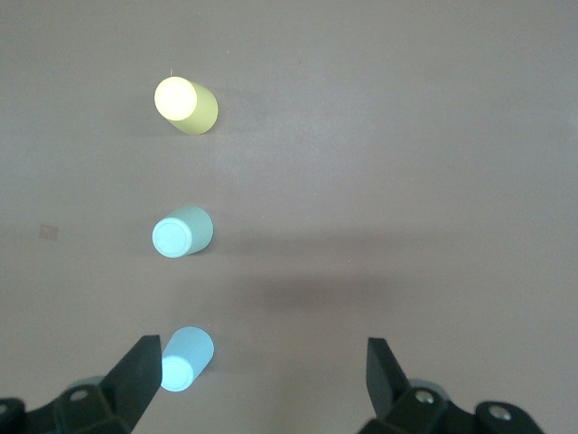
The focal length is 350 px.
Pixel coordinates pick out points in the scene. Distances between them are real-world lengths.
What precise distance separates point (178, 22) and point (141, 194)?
0.887ft

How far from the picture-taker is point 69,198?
0.562 meters

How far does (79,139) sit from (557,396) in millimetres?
890

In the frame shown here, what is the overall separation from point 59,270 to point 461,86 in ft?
2.321

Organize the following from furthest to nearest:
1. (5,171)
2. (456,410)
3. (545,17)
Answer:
(5,171), (545,17), (456,410)

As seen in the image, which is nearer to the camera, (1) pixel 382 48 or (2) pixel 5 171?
(1) pixel 382 48

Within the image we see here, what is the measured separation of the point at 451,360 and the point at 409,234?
22.7cm

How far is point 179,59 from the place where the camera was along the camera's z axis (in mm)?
531

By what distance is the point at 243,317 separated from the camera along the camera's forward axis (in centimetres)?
58.0

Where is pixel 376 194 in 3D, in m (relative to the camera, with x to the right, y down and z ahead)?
(0.133, -0.037, 0.549)

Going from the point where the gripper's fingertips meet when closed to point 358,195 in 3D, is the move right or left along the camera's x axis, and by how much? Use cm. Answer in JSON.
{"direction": "right", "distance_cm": 11.6}

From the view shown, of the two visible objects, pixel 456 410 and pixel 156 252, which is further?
pixel 156 252

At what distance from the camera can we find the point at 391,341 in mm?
578

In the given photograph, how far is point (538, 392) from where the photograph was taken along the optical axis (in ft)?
1.910

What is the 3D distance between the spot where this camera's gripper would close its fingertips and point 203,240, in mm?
387

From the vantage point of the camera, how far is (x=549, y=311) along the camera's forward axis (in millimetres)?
565

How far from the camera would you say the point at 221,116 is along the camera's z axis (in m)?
0.541

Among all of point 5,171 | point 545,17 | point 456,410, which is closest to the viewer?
point 456,410

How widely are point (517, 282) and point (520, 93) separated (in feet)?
0.970

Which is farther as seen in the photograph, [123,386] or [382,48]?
[382,48]

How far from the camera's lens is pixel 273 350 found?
585 millimetres

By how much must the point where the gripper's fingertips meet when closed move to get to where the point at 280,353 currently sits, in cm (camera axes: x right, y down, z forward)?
(-0.8, 16.8, 42.2)

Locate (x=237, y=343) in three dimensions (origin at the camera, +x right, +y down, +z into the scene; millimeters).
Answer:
(-90, 209, 586)

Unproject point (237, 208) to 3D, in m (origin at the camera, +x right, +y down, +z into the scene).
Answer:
(-0.085, -0.016, 0.558)

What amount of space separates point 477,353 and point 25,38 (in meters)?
0.876

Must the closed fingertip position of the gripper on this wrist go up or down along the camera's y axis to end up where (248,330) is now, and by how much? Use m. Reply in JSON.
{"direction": "down", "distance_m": 0.127}

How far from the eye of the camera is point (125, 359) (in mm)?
128
